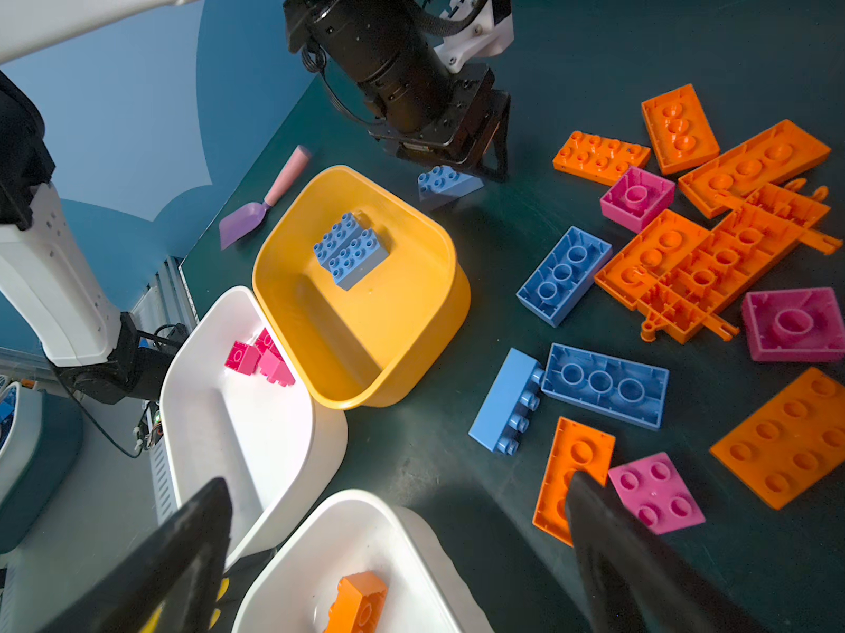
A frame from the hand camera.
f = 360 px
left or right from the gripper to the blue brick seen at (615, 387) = right
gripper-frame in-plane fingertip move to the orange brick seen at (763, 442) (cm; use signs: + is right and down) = [+19.2, +5.9]
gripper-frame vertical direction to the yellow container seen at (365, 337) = down
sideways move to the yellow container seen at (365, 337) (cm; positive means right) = -2.2
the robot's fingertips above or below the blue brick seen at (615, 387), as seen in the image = below
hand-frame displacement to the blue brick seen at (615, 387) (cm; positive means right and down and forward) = [+14.2, +6.2, +10.9]
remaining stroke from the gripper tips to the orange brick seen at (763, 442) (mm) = 66
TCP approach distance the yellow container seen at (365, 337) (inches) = 9.6
